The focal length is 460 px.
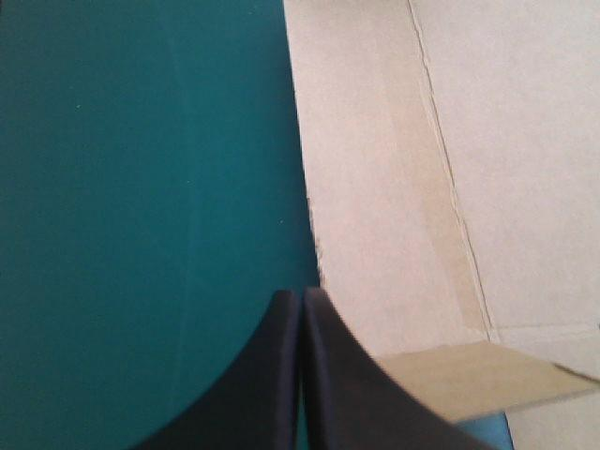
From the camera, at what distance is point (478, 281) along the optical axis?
11.18 inches

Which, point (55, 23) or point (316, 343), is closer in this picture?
point (316, 343)

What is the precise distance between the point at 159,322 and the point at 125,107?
174 millimetres

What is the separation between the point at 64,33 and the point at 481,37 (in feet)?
1.130

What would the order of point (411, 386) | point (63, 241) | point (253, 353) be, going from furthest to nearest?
point (63, 241)
point (411, 386)
point (253, 353)

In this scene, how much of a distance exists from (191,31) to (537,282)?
314 mm

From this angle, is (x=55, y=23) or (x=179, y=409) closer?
(x=179, y=409)

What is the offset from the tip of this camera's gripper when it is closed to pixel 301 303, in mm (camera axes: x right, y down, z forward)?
(0, -8, -13)

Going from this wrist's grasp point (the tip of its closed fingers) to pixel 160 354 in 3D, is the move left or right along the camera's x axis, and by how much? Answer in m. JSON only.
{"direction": "left", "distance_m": 0.093}

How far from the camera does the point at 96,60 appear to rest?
39.4 cm

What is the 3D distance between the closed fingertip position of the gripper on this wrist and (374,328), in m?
0.181

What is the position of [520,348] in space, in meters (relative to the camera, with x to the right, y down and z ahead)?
(0.130, 0.085, 0.270)

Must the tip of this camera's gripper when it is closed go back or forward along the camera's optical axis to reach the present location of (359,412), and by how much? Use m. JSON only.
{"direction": "back", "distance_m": 0.053}

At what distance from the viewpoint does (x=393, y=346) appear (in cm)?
28.3

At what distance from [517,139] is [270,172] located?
0.543 feet

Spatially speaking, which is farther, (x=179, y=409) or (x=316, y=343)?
(x=179, y=409)

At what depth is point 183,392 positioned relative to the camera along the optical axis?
305 millimetres

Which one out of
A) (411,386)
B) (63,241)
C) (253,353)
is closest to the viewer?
(253,353)

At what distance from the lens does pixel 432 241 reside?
0.296 metres

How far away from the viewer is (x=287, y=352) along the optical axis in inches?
3.38

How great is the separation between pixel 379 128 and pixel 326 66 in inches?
2.57

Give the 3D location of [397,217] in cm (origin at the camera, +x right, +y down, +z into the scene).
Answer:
(6.6, 1.1, 30.4)

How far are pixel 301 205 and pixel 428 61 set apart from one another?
13.7 cm

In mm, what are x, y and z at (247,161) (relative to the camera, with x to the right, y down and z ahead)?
(-35, -29, 339)

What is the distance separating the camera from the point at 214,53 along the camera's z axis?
1.220 feet

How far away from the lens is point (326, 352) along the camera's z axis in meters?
0.085

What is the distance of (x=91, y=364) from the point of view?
0.323 meters
